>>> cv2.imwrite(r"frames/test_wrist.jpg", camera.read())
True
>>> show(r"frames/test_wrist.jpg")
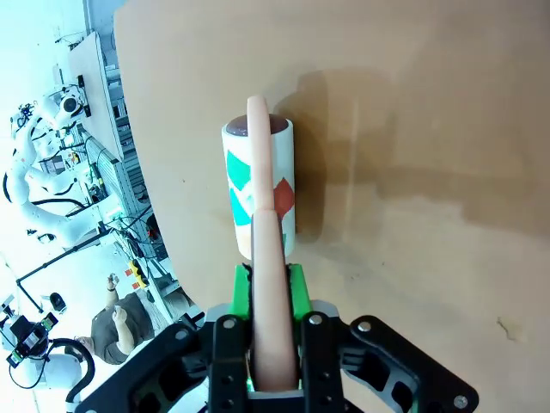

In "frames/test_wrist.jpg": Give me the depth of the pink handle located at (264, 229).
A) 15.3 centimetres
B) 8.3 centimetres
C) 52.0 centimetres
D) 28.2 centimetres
A) 15.3 centimetres
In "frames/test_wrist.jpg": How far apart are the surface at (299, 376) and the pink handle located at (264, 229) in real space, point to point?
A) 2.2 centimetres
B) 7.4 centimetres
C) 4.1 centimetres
B) 7.4 centimetres
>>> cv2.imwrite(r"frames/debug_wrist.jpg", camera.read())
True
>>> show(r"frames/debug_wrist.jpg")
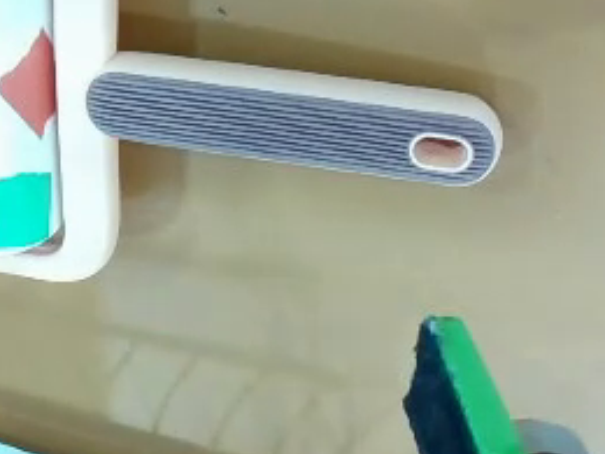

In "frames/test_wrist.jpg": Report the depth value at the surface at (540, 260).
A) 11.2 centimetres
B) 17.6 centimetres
A) 11.2 centimetres
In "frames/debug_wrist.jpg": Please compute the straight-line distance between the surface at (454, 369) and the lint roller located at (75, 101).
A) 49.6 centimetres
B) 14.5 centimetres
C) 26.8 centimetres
B) 14.5 centimetres
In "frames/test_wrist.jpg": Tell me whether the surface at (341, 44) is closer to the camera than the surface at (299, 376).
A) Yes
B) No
B) No
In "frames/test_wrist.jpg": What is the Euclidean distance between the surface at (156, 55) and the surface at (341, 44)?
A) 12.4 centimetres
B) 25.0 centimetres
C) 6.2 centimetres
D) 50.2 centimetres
B) 25.0 centimetres
